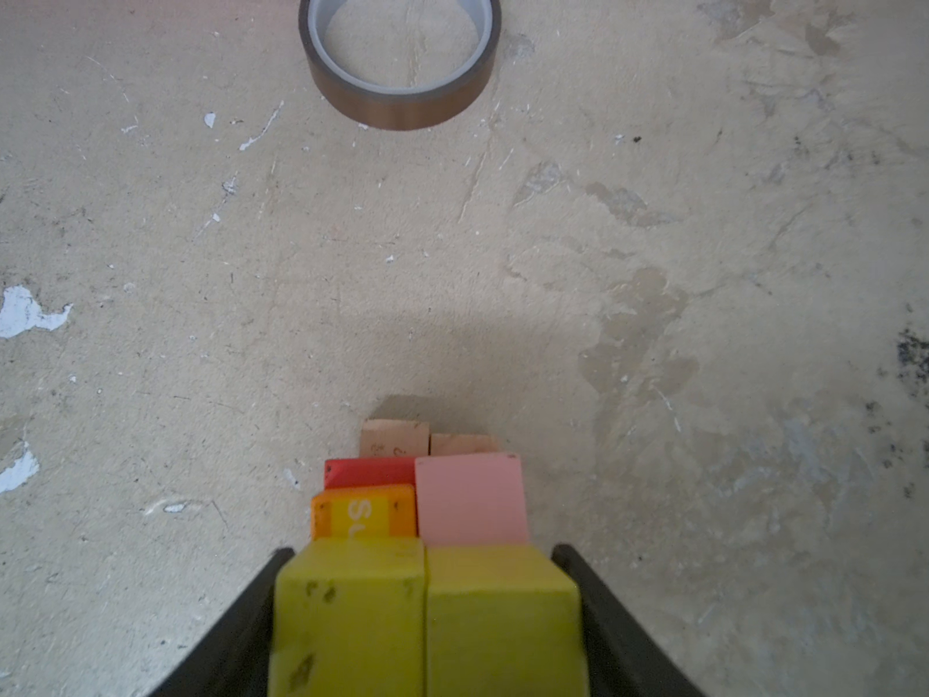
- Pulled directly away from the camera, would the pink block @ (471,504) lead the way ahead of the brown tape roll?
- no
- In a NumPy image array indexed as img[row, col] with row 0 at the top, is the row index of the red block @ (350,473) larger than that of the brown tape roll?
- yes
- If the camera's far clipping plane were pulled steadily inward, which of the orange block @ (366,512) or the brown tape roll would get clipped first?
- the brown tape roll
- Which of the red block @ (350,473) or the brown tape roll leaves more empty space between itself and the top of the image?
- the red block
